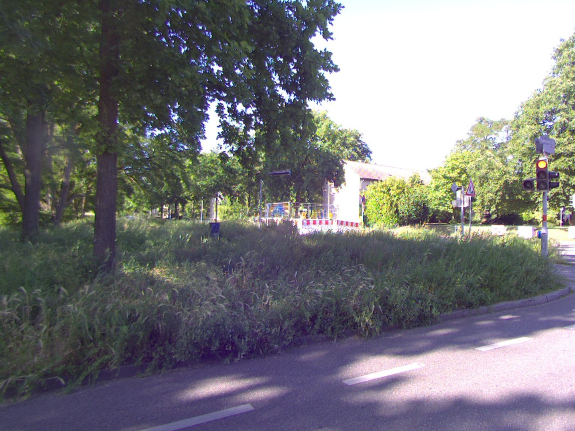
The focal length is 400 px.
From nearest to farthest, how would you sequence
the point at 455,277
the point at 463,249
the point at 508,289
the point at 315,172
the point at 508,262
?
the point at 455,277 < the point at 508,289 < the point at 463,249 < the point at 508,262 < the point at 315,172

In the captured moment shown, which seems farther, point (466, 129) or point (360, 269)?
point (466, 129)

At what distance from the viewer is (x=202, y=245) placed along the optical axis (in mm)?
9343

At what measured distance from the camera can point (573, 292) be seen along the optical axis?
25.6 ft

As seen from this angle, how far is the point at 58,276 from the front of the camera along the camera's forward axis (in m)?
5.79

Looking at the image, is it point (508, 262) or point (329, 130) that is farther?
point (329, 130)

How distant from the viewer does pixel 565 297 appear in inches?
287

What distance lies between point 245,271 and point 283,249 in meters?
1.91

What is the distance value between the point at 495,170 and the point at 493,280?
26810 mm

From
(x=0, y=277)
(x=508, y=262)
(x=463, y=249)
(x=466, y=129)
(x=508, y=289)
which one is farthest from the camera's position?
(x=466, y=129)

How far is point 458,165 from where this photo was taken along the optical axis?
39.8 m

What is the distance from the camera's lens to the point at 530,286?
748 cm

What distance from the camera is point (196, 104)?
6.10 meters

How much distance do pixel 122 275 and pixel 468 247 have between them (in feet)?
20.6

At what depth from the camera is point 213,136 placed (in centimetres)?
789

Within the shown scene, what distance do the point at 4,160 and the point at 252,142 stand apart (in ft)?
57.5

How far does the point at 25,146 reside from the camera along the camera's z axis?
40.8ft

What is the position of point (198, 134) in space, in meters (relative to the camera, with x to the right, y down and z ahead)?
(-3.06, -2.68, 13.85)

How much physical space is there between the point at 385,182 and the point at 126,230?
1506 inches

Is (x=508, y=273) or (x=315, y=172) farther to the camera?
(x=315, y=172)

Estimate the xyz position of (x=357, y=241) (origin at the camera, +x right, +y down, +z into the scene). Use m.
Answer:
(1.57, 0.57, 8.74)

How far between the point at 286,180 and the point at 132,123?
2569 centimetres

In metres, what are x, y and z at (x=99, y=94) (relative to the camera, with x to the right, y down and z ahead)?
(-2.62, -1.63, 5.70)
